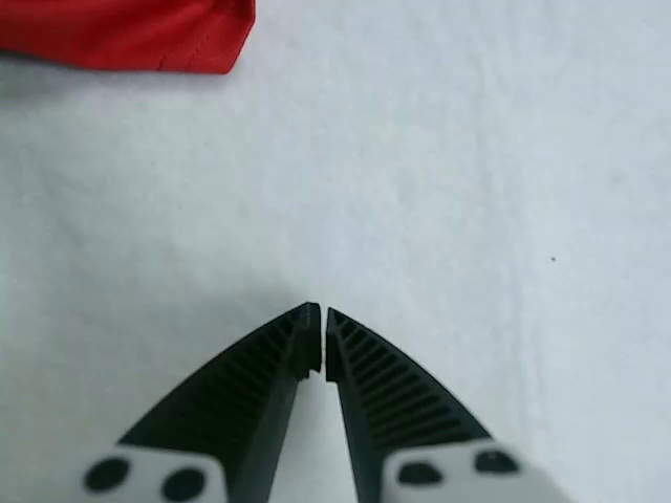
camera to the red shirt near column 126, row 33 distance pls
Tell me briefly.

About 0.158 metres.

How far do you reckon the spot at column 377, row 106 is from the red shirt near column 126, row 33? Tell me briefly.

Just about 0.090 metres.

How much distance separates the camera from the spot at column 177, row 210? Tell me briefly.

0.168 metres, roughly.

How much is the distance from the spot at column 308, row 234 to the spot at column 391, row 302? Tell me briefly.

Somewhere around 0.040 metres.

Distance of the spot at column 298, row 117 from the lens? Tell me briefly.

The camera is 0.175 metres from the spot at column 298, row 117.

